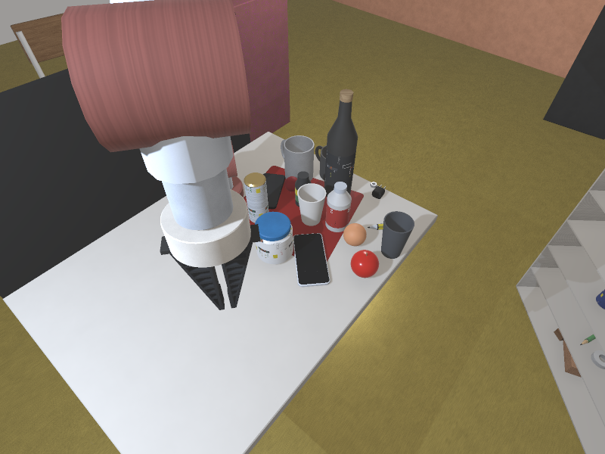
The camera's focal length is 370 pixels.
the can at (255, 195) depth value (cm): 89.9
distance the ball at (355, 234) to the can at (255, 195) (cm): 25.6
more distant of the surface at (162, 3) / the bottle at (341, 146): bottle at (341, 146)
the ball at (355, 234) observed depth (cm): 88.6
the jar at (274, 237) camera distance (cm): 81.6
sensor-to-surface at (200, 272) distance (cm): 41.4
